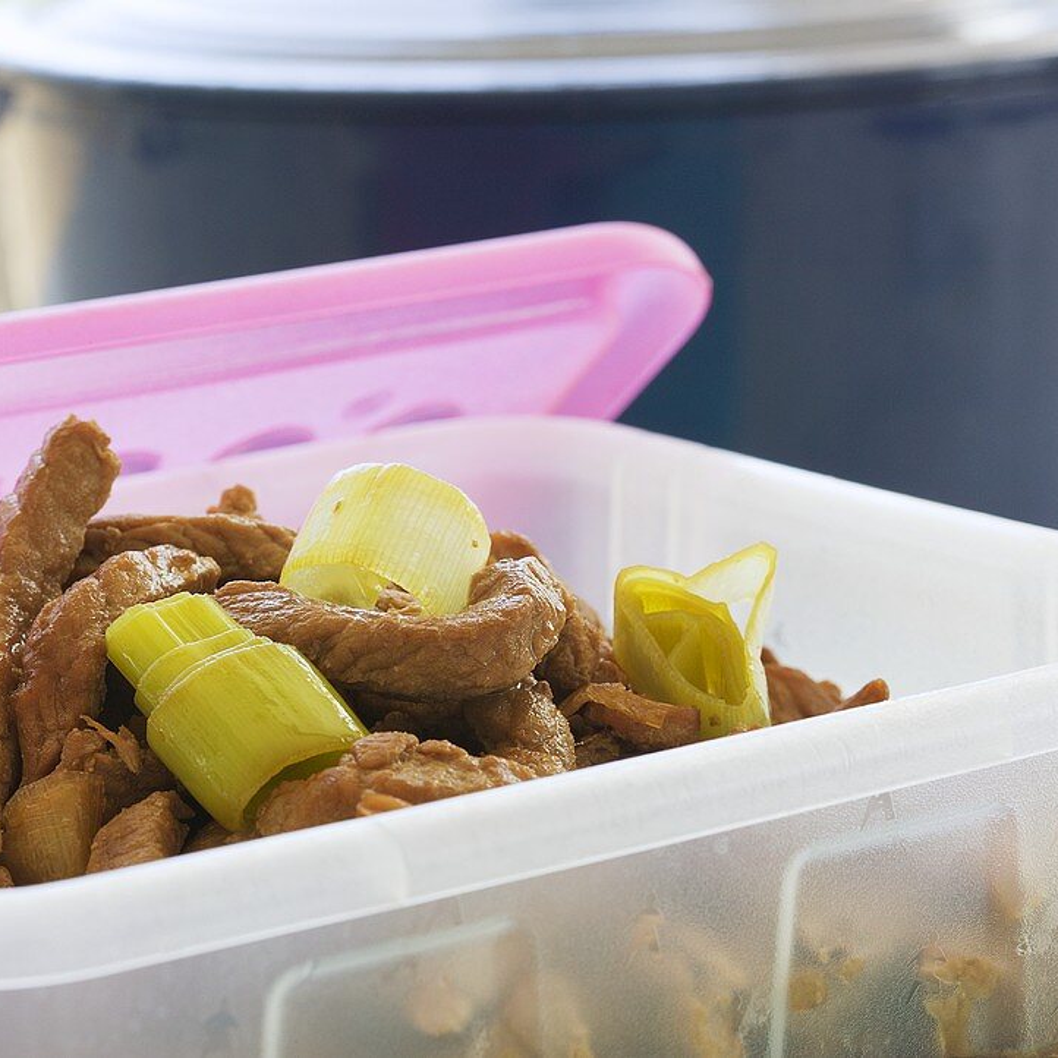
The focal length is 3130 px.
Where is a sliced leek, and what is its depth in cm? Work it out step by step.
Location: (227, 705)
Opposite edges: (117, 619), (317, 770)
Size in pixels = √((317 - 117)² + (770 - 619)²) = 251 px
Actual size ≈ 3.0 cm
Distance = focal length · actual size / size in pixels = 3130 · 3.0 / 251 = 37.4 cm
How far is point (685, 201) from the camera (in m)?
0.530
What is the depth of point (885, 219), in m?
0.532
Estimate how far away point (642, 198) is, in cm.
53.1
